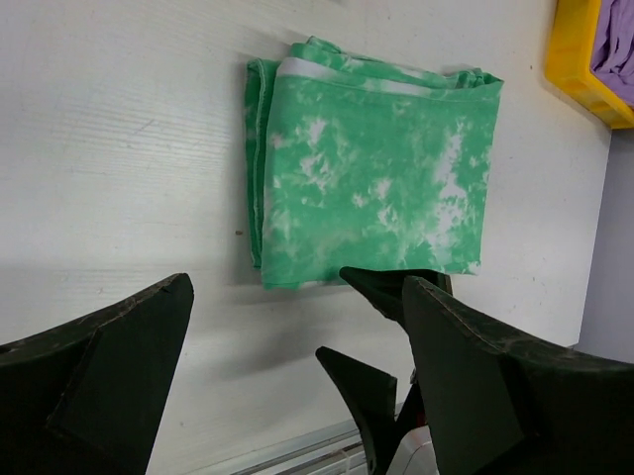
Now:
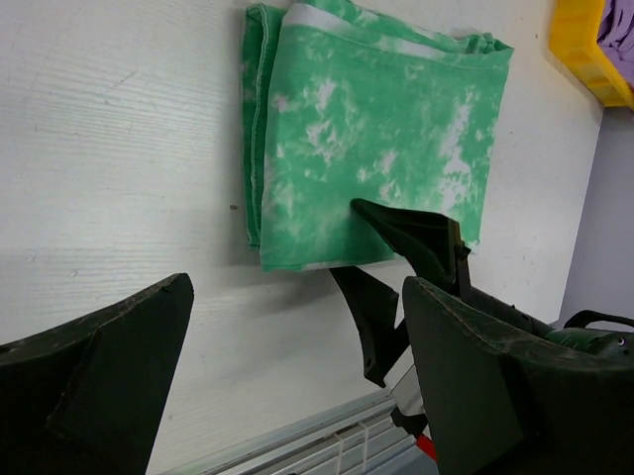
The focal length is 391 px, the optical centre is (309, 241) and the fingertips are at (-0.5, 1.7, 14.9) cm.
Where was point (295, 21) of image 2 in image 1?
[286, 72]
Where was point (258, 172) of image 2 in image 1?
[259, 201]
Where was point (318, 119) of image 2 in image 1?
[310, 153]
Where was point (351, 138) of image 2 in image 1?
[343, 168]
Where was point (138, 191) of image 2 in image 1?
[154, 220]
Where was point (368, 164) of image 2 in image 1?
[362, 191]
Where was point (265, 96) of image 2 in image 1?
[264, 135]
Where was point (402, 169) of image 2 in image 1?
[398, 195]
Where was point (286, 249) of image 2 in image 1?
[284, 269]
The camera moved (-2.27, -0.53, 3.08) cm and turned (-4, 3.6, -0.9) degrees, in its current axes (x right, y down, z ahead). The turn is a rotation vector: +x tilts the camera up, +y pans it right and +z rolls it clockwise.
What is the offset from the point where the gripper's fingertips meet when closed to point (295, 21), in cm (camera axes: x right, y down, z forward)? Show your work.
Match in image 1: (286, 72)
Lens distortion: small
With the camera's turn undone = (286, 72) rotated by (4, -3.6, 0.9) degrees = (263, 37)
Disparity in x = 263 - 295 = -32 px
Pixels from centre = 263 - 309 = -46 px
Depth = (focal length * move right - pixels from centre * move ahead) / disparity = (391 * (-2.27) - (-46) * 3.08) / (-32) = (-887.57 - (-141.68)) / (-32) = -745.89 / (-32) = 23.3 cm
Right of the camera ≈ -0.8 cm
Down from the camera ≈ -13.3 cm
From the fingertips = (right, down, depth) - fingertips = (-0.8, -13.3, 23.3) - (-0.5, 1.7, 14.9) = (-0.3, -15.0, 8.4) cm
If I closed now, would that point be between the fingertips? no
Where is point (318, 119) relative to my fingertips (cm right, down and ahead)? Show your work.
Match in image 1: (310, 153)
Lens distortion: small
With the camera's turn undone = (310, 153) rotated by (4, -3.6, 0.9) degrees = (287, 123)
Disparity in x = 287 - 318 = -31 px
Pixels from centre = 287 - 309 = -22 px
Depth = (focal length * move right - pixels from centre * move ahead) / disparity = (391 * (-2.27) - (-22) * 3.08) / (-31) = (-887.57 - (-67.76)) / (-31) = -819.81 / (-31) = 26.4 cm
Right of the camera = (x - centre x) * depth / focal length = (318 - 309) * 26.4 / 391 = 0.6 cm
Down from the camera = (y - centre y) * depth / focal length = (119 - 241) * 26.4 / 391 = -8.2 cm
From the fingertips = (right, down, depth) - fingertips = (0.6, -8.2, 26.4) - (-0.5, 1.7, 14.9) = (1.1, -9.9, 11.5) cm
If I closed now, would that point be between the fingertips? no
